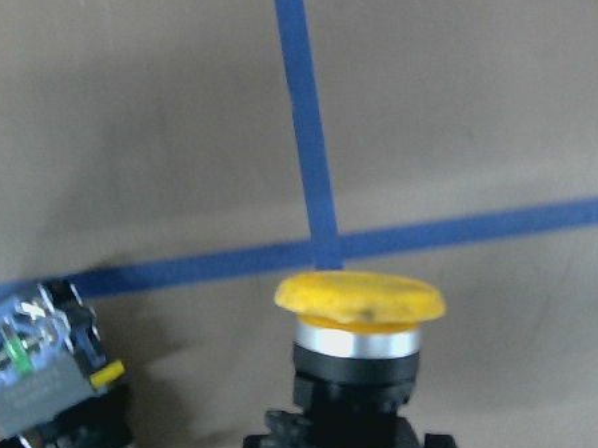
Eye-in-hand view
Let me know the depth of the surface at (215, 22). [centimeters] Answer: 21.8cm
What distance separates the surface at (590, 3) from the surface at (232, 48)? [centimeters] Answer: 12.9cm
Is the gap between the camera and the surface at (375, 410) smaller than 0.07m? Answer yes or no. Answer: no
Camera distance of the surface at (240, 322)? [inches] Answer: 8.7in
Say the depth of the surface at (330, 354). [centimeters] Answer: 13.2cm
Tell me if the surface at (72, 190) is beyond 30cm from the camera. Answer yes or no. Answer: no
